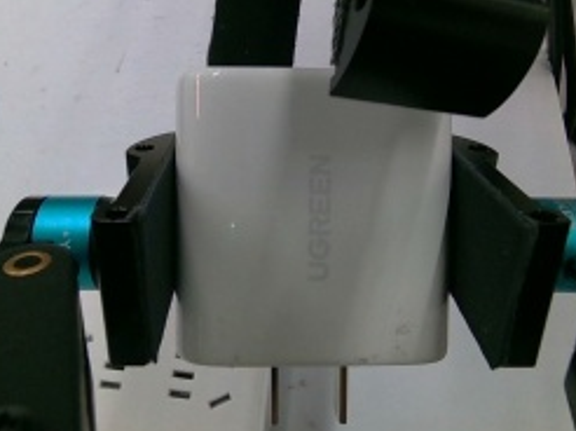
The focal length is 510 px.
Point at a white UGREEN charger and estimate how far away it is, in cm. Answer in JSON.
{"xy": [312, 172], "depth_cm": 8.7}
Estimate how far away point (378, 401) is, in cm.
19.7
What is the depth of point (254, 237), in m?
0.087
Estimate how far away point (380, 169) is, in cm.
8.7
